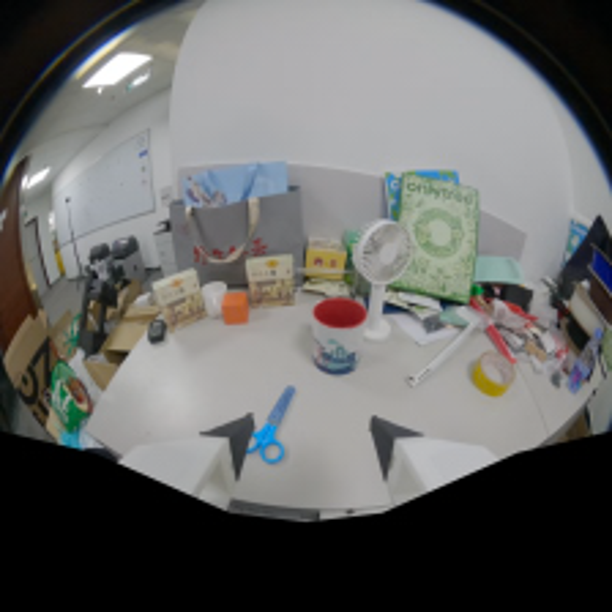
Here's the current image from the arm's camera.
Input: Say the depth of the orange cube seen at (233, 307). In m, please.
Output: about 0.460 m
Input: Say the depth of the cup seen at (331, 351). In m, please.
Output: about 0.336 m
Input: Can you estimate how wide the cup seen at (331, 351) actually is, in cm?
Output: about 6.5 cm
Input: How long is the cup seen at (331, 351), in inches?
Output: about 4.6 in
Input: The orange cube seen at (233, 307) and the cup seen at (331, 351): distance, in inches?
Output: about 9.0 in
